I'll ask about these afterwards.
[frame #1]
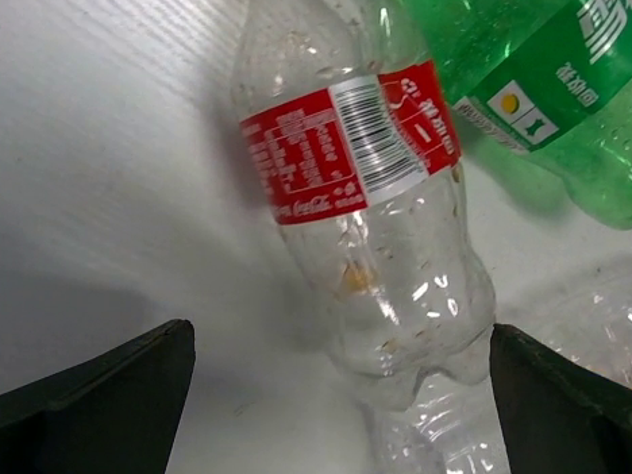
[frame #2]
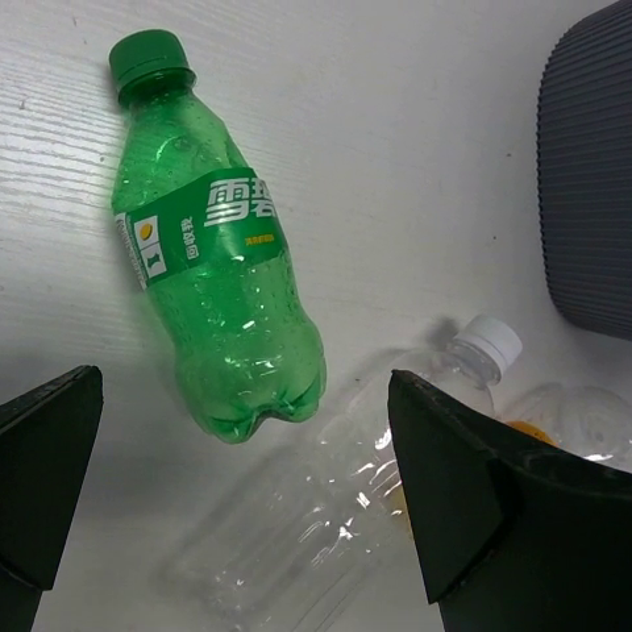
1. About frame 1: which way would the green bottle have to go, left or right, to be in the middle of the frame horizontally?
left
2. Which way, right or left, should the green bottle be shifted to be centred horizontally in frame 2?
right
